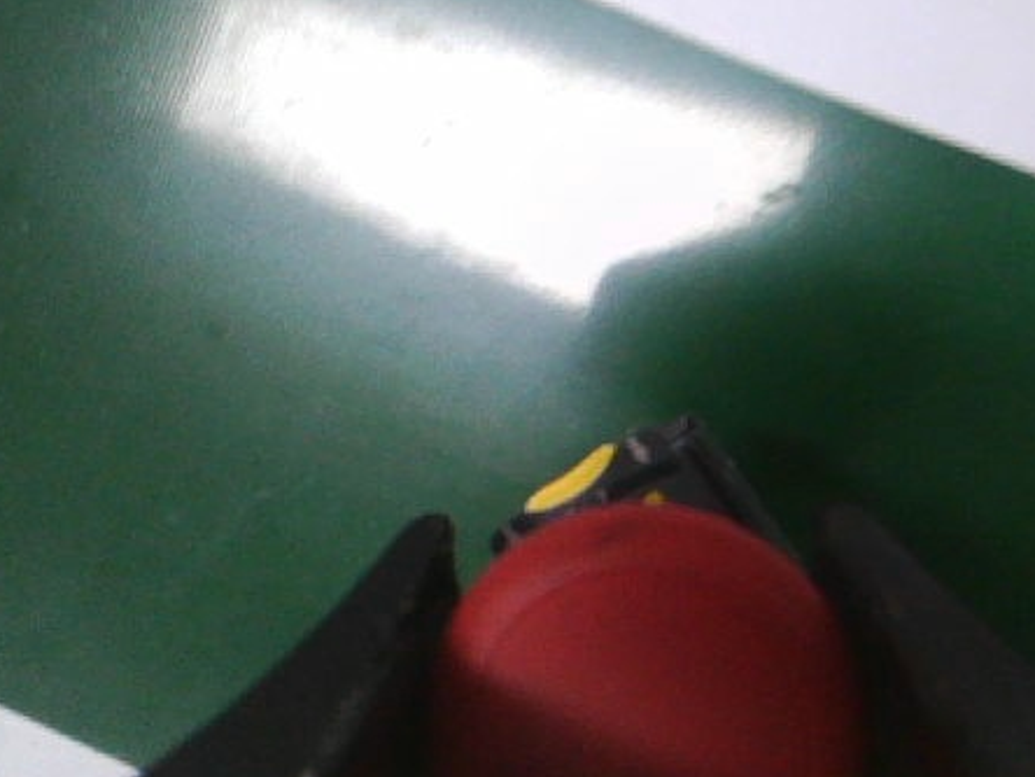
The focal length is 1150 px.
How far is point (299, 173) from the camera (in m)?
0.198
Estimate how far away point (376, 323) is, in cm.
19.7
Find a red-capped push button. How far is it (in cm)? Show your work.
Pixel: (651, 708)
Opposite edges: (441, 646), (849, 646)
Span in pixels = 849 - 441 = 408 px
Physical span ≈ 3.3 cm
Distance = focal length · physical span / span in pixels = 1150 · 3.3 / 408 = 9.3 cm
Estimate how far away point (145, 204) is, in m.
0.199
